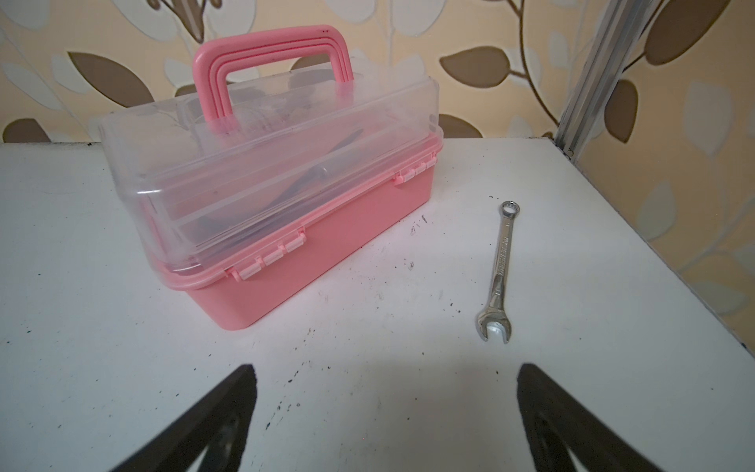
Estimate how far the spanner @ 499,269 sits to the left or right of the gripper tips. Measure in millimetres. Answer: right: 110
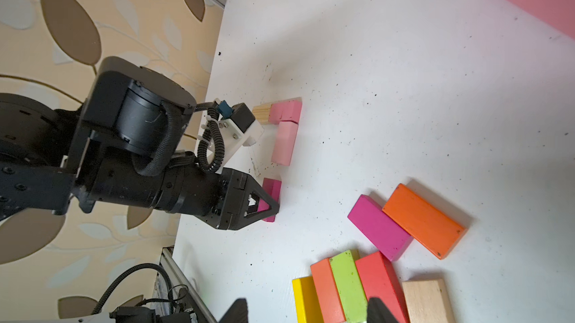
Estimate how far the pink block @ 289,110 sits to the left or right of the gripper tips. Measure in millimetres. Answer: left: 26
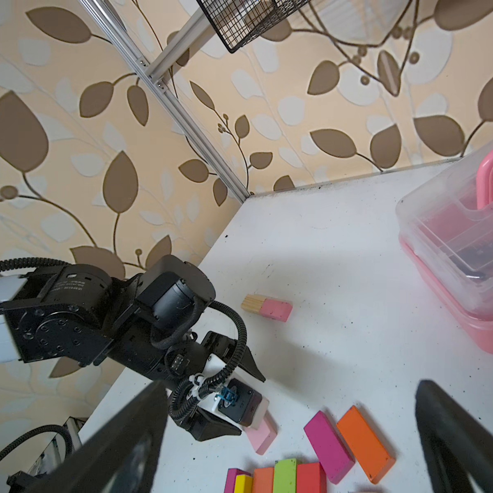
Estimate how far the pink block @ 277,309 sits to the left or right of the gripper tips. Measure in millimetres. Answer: left: 22
